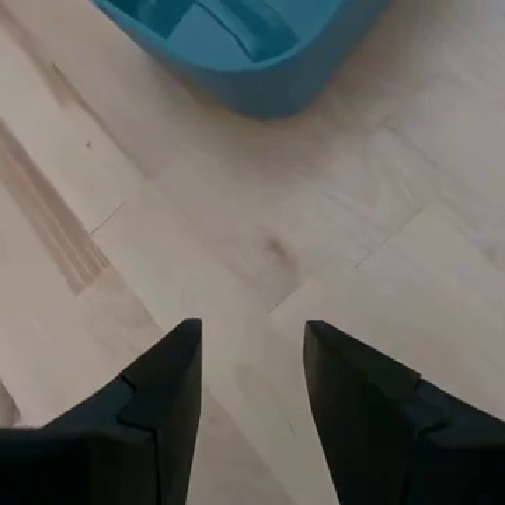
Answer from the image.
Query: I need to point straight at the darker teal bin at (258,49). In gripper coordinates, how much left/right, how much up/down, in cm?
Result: right: 1.4 cm, then up: 7.4 cm
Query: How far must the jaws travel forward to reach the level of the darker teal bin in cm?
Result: 16.9 cm
